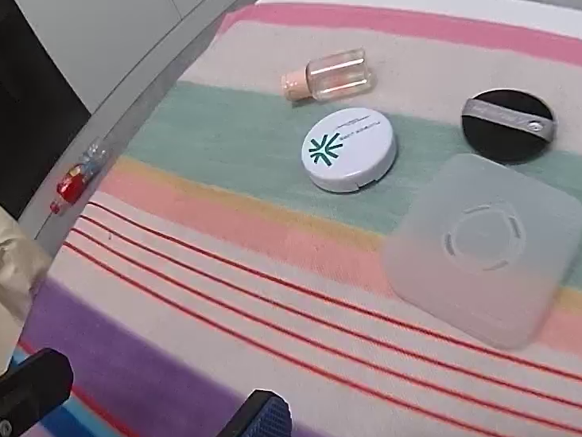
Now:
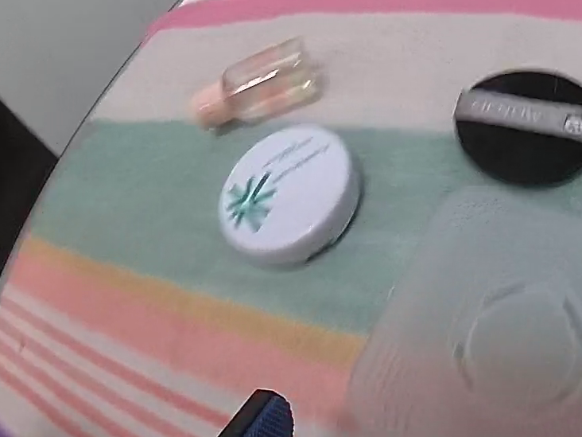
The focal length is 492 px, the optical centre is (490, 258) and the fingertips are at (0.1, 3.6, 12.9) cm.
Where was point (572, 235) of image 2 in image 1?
[519, 184]
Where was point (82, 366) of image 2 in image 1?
[169, 250]
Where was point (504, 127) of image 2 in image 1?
[491, 122]
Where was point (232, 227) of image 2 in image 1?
[310, 164]
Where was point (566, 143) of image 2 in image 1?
[528, 136]
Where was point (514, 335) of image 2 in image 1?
[479, 230]
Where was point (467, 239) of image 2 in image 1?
[459, 180]
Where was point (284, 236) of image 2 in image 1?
[345, 173]
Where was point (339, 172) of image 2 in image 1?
[386, 139]
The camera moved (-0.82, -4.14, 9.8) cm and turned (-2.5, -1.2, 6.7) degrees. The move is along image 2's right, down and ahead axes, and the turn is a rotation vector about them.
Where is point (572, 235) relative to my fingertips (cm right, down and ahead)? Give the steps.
In image 1: (519, 184)
Lens distortion: small
With the camera's turn undone = (519, 184) rotated by (2.5, 1.2, -6.7) degrees = (519, 158)
Shift in y = 158 - 235 = -77 px
Pixels from centre = 158 - 258 = -100 px
Depth = (focal length · move down - pixels from centre · move ahead) / shift = (492 · (-4.14) - (-100) · 9.8) / (-77) = (-2036.88 - (-980)) / (-77) = -1056.88 / (-77) = 13.7 cm
Right of the camera = (x - centre x) · depth / focal length = (572 - 490) · 13.7 / 492 = 2.3 cm
Down from the camera = (y - centre y) · depth / focal length = (235 - 258) · 13.7 / 492 = -0.6 cm
Offset = (right, down, depth) - fingertips = (2.3, -0.6, 13.7) - (0.1, 3.6, 12.9) = (2.2, -4.2, 0.8) cm
Between the fingers? no
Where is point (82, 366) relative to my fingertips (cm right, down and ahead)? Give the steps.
In image 1: (169, 250)
Lens distortion: too large to triangulate
Estimated depth ≈ 15.7 cm
Right of the camera ≈ -18.1 cm
Down from the camera ≈ 4.8 cm
Offset = (right, down, depth) - fingertips = (-18.1, 4.8, 15.7) - (0.1, 3.6, 12.9) = (-18.2, 1.2, 2.8) cm
Between the fingers? no
